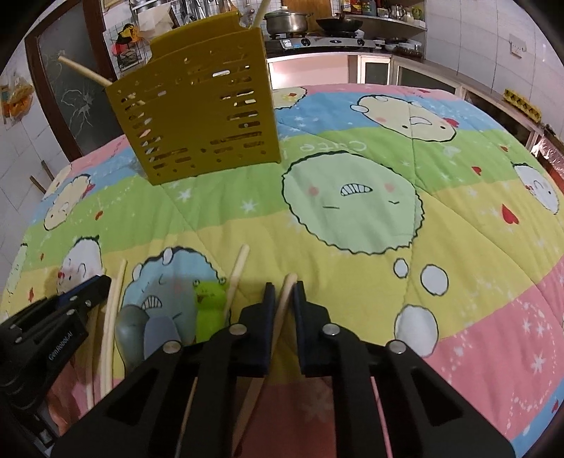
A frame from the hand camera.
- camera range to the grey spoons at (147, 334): 10.3 cm
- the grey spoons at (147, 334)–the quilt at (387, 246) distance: 16.4 cm
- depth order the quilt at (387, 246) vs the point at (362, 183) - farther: The point at (362, 183)
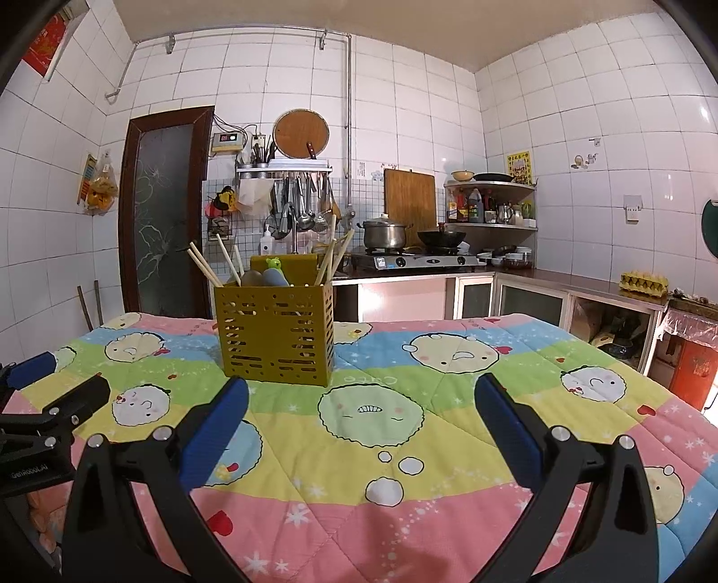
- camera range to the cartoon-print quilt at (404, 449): 21.9 cm
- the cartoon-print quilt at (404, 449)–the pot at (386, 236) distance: 133.7 cm
